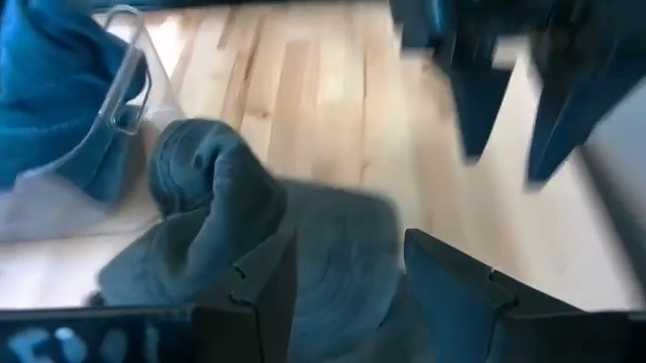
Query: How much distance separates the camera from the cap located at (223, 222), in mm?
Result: 190 millimetres.
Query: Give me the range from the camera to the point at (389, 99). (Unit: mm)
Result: Approximately 356 millimetres.
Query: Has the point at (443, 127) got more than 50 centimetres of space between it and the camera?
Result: No
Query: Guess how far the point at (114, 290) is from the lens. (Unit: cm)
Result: Approximately 19.2 centimetres.
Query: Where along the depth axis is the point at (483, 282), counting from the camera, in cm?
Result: It's 6.9 centimetres away.
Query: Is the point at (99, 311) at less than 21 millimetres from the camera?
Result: No
